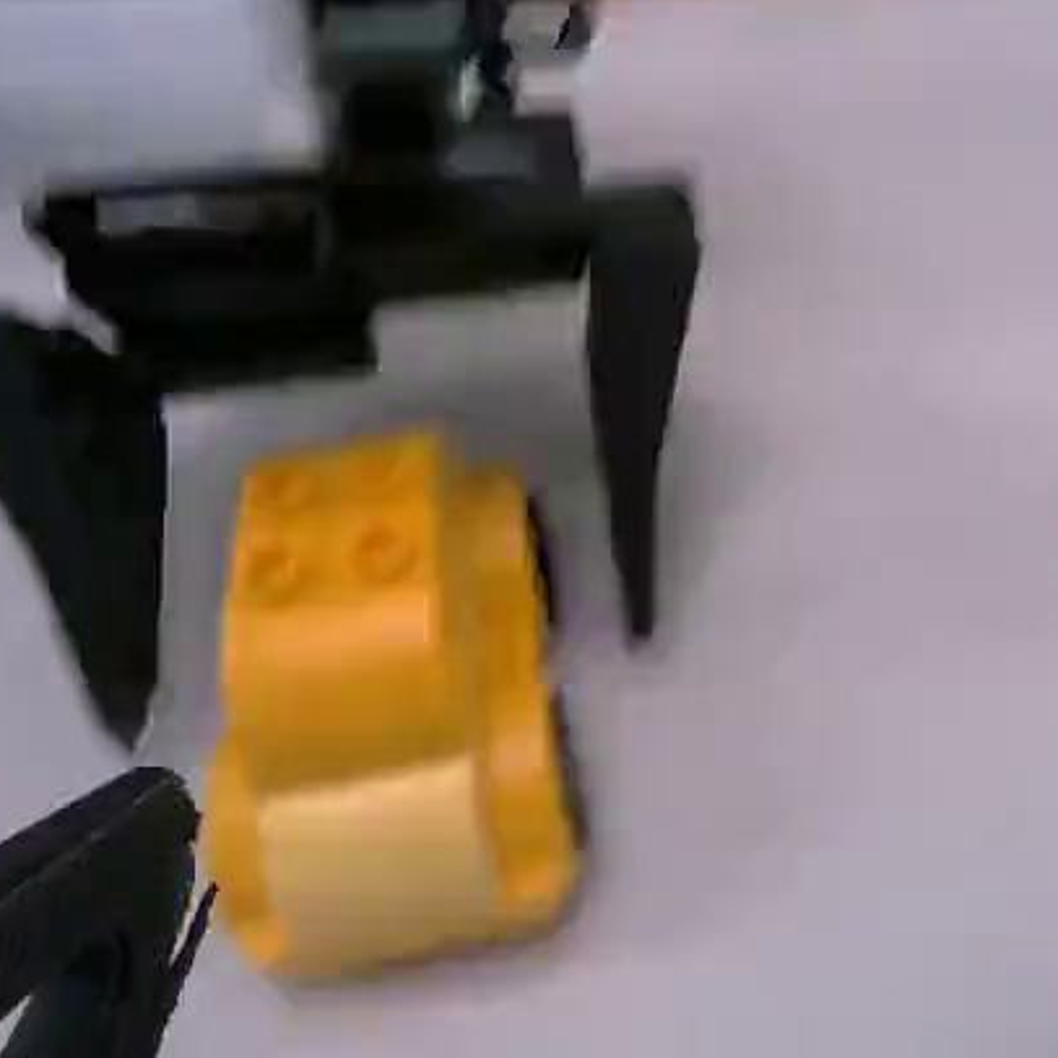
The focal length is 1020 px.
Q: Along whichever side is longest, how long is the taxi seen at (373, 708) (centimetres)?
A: close to 8.6 cm
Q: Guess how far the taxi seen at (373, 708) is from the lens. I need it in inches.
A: The camera is 5.9 in from the taxi seen at (373, 708).
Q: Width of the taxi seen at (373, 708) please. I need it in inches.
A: Best guess: 2.0 in.
